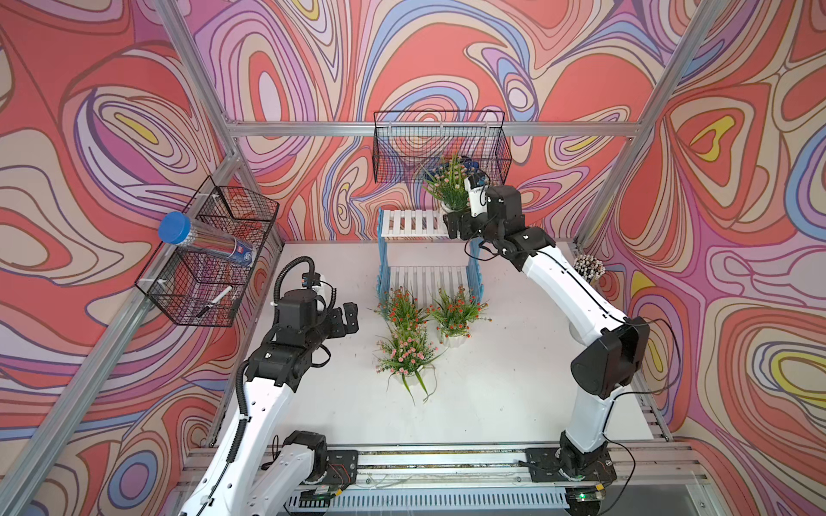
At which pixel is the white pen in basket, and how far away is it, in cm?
(229, 289), 76.3 cm
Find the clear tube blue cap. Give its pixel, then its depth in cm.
(176, 228), 63.8 cm
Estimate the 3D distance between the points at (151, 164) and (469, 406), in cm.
93.5
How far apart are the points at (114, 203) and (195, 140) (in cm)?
30.2
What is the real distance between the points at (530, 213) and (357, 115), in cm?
67.9
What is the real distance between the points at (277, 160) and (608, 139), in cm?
102.8
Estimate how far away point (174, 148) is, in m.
0.730
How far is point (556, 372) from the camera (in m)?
0.908
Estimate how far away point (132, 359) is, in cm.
62.3
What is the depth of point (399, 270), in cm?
111.4
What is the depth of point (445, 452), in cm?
77.9
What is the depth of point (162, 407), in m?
0.694
